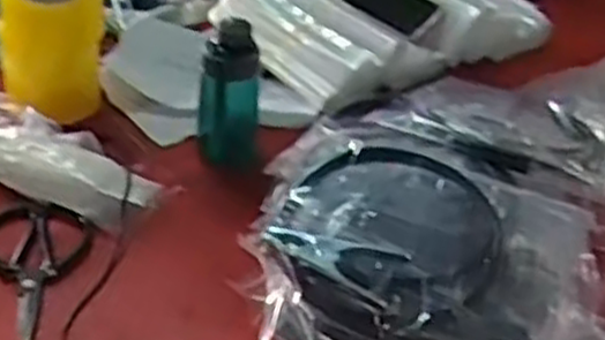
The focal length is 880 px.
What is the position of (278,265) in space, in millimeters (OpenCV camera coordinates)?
(-22, 88, 810)

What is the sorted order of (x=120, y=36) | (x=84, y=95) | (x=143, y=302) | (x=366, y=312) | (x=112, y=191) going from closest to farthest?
(x=366, y=312)
(x=143, y=302)
(x=112, y=191)
(x=84, y=95)
(x=120, y=36)

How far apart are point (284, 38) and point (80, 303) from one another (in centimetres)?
54.0

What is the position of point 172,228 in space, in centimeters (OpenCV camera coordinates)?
(-14.0, 6.3, 94.4)

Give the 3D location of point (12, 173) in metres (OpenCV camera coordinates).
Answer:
(-0.326, 0.004, 0.976)

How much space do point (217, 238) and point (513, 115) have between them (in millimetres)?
403

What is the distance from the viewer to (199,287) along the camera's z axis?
2.861ft

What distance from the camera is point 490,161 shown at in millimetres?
980

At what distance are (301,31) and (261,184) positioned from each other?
0.308 metres

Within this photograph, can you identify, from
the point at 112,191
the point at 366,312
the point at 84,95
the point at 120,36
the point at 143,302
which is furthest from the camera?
the point at 120,36

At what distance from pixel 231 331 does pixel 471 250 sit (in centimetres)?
24.8

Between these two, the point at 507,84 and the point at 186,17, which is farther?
the point at 186,17

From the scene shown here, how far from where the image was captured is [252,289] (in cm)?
85.5

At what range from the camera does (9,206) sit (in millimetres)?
957

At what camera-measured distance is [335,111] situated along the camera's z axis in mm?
1160

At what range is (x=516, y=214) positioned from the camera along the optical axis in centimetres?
92.0

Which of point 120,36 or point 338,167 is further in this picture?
point 120,36

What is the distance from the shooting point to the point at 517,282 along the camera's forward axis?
0.833 m

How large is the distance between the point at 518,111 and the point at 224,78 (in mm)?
370

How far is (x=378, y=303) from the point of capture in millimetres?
788

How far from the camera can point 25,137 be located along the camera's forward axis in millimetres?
979

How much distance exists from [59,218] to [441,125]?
1.480 feet

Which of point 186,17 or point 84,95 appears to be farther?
point 186,17
